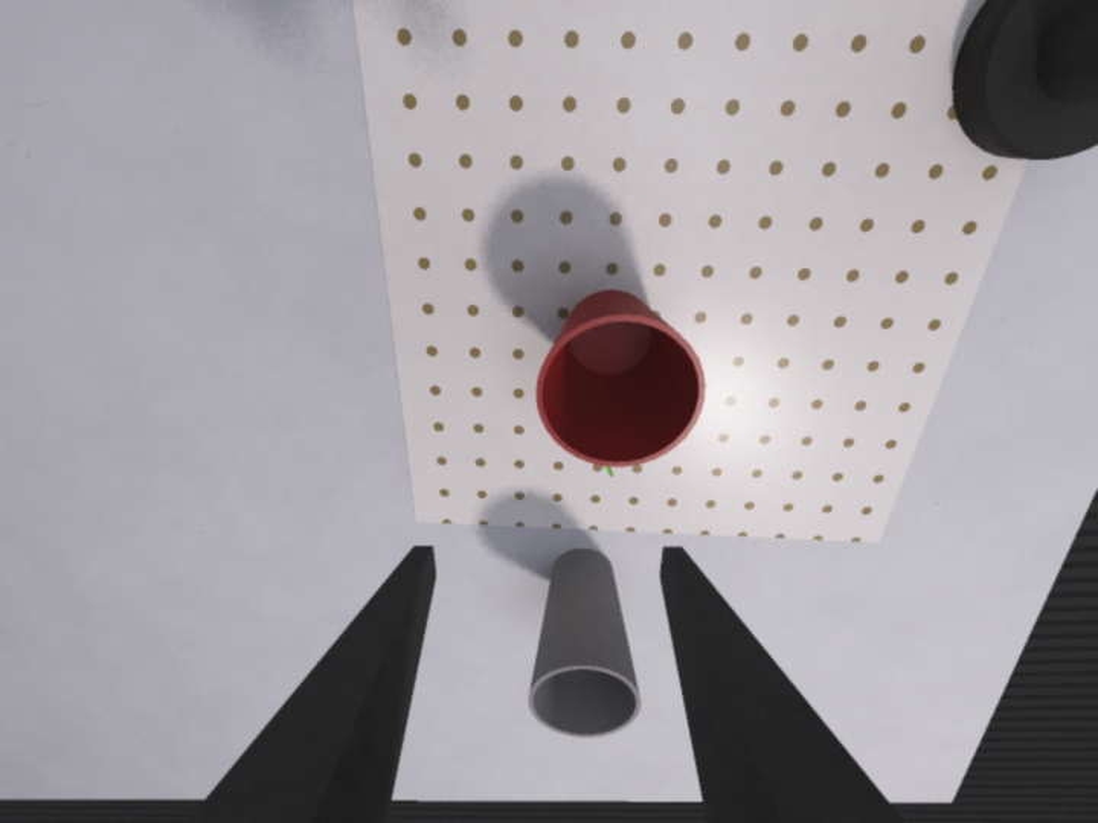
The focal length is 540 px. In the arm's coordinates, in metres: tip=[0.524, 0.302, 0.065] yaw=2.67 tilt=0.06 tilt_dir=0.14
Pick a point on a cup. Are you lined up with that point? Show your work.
Cup: pixel (619, 383)
Where the gripper would land: (563, 339)
Gap right in the image ≈ 0.034 m
Gap up in the image ≈ -0.041 m
Image right, in the arm's axes = (cos(yaw), sin(yaw)) = (cos(2.67), sin(2.67)) = (-0.891, 0.454)
Image up, in the arm's axes = (-sin(yaw), cos(yaw)) = (-0.454, -0.891)
Move = gap right × image right + gap up × image up = 0.034 × (-0.891, 0.454) + (-0.041) × (-0.454, -0.891) = (-0.012, 0.052) m
Target = tip + move = (0.524, 0.302) + (-0.012, 0.052) = (0.512, 0.354) m
Distance to move = √((-0.012)² + 0.052²) = 0.053 m
Lined up (within 0.02 m)? 0.053 ≥ 0.02, so no
